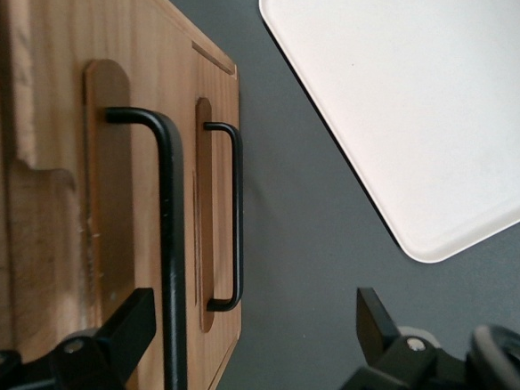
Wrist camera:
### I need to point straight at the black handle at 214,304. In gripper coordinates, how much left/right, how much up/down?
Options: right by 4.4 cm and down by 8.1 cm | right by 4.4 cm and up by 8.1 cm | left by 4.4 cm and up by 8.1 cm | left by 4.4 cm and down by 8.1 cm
left by 4.4 cm and down by 8.1 cm

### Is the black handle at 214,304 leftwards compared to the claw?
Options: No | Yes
Yes

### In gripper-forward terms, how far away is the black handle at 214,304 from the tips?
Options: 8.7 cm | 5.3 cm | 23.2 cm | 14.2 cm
14.2 cm

